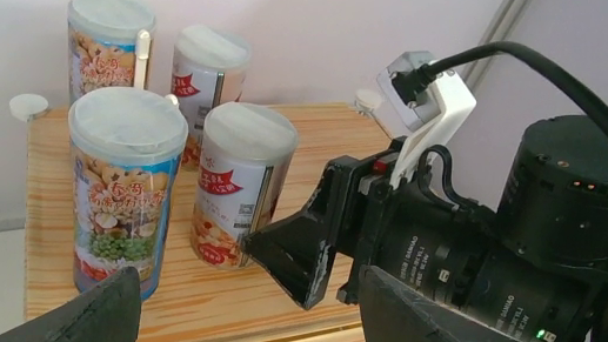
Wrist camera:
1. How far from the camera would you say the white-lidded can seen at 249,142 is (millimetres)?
roughly 309 mm
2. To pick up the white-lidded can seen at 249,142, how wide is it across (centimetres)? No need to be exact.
roughly 6 cm
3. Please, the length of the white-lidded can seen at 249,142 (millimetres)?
roughly 132 mm
